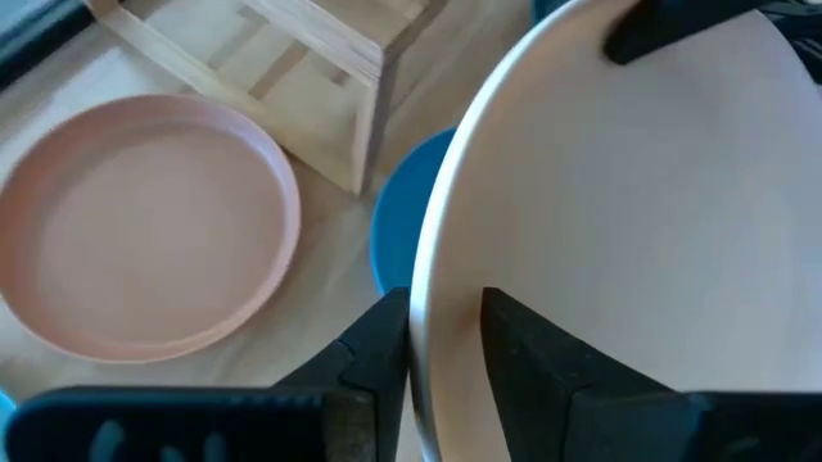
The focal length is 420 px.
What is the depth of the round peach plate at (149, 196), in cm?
29.2
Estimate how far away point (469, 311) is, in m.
0.110
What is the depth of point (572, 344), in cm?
7.4
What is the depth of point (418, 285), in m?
0.089
